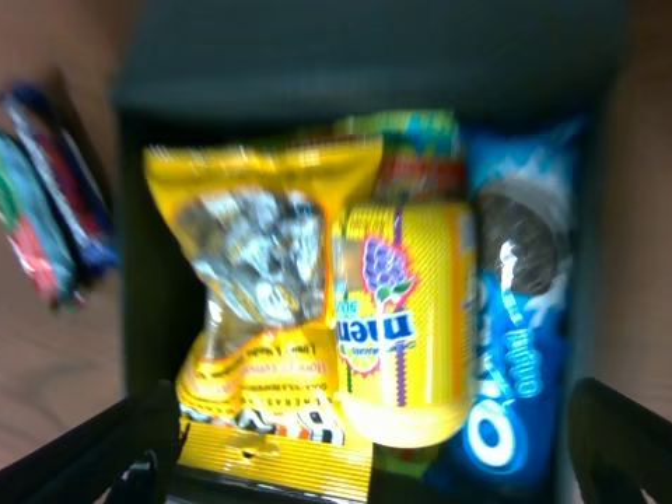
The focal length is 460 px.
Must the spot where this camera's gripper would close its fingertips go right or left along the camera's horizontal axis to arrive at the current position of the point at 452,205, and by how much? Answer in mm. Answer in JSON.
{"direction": "right", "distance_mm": 37}

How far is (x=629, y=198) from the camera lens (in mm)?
195

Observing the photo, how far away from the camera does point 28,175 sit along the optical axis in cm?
31.9

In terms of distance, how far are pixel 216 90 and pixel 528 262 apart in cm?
14.2

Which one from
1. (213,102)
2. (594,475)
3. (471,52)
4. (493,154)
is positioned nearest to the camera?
(594,475)

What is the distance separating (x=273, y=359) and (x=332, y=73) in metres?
0.13

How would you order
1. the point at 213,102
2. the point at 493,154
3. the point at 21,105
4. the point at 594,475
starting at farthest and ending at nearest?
the point at 21,105 > the point at 213,102 > the point at 493,154 > the point at 594,475

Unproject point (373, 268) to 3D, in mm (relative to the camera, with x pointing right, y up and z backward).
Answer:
(14, -6, -161)

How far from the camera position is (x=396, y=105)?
17.9 centimetres

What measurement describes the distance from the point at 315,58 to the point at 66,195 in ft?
0.71

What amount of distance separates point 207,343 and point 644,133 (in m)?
0.22

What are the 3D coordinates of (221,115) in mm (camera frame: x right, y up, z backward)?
(-50, 61, -205)

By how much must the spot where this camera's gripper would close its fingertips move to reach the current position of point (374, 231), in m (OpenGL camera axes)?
(0.007, 0.042, -0.065)

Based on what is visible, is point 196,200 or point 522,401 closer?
point 522,401

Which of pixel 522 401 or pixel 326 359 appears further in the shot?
pixel 326 359

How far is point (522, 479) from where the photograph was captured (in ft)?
0.61

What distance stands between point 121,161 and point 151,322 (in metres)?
0.08

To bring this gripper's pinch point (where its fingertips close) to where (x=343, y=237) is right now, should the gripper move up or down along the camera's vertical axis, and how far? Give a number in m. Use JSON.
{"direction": "up", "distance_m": 0.040}

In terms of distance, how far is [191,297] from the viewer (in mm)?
252

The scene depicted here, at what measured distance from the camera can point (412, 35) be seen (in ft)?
0.52

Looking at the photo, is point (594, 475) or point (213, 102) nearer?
point (594, 475)

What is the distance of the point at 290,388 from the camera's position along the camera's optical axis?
0.691ft

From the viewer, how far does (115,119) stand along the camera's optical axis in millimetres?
208

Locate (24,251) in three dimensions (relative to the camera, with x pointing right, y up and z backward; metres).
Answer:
(-0.206, 0.001, -0.314)

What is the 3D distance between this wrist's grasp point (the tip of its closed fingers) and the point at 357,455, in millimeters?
124

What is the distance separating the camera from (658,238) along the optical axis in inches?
7.53

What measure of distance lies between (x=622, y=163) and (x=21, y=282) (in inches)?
16.36
